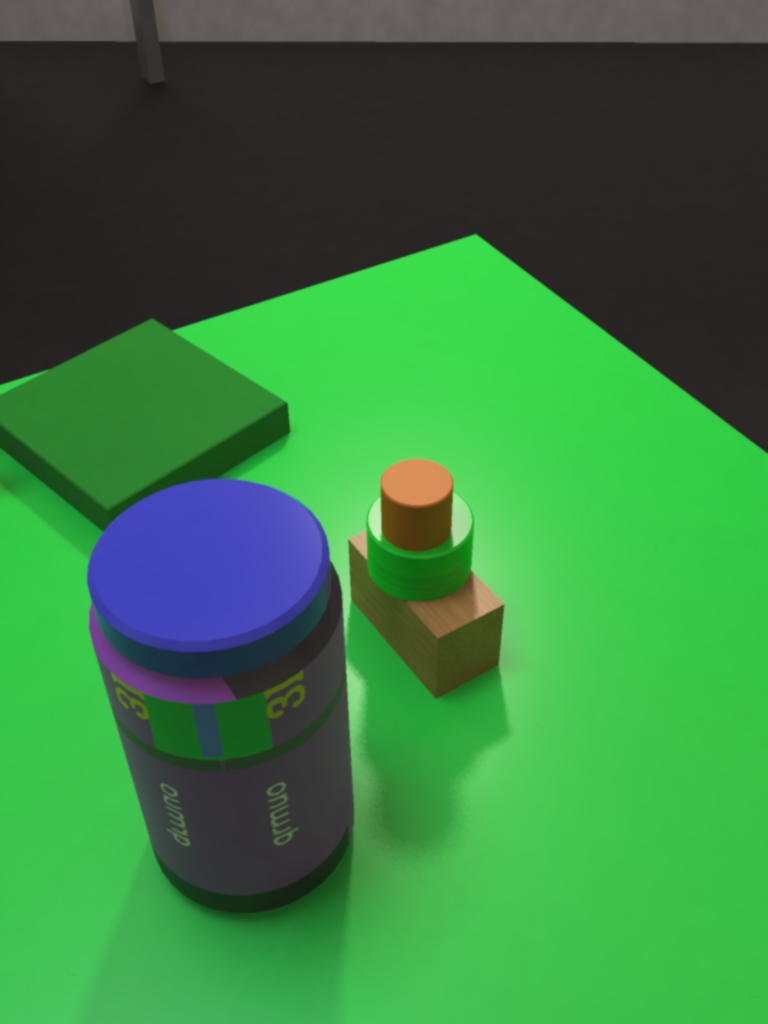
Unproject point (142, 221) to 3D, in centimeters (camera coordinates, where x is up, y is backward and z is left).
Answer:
(62.2, -236.4, 51.7)

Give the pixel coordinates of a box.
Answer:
(136, 421)

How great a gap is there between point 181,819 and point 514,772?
0.458ft

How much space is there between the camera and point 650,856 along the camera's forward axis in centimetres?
39.8

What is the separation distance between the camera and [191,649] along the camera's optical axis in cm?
28.7

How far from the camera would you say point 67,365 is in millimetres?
587

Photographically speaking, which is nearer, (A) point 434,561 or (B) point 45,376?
(A) point 434,561

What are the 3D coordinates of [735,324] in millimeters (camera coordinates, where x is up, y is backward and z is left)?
(348, -2052, -653)

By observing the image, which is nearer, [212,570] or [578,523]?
[212,570]

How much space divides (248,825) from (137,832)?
8.5 cm

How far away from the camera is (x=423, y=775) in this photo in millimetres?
424

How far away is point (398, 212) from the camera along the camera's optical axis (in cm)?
238.1

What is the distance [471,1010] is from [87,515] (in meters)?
0.288

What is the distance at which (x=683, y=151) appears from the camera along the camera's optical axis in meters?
2.581

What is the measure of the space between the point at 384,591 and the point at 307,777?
11.6cm

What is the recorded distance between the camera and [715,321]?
206.0 cm

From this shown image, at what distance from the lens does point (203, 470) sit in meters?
0.540

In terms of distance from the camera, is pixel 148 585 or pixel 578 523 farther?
pixel 578 523
